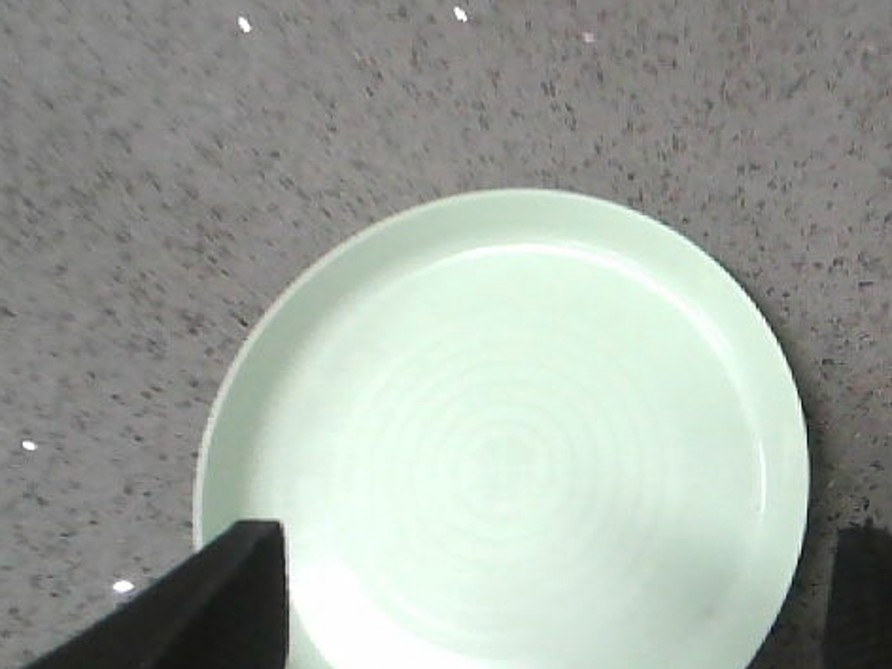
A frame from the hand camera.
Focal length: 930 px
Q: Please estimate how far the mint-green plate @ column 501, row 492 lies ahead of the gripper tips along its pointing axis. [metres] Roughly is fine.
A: approximately 0.16 metres
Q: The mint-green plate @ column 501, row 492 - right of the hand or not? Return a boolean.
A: false
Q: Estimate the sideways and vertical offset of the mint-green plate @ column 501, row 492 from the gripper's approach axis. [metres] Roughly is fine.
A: left 0.02 metres; down 0.08 metres
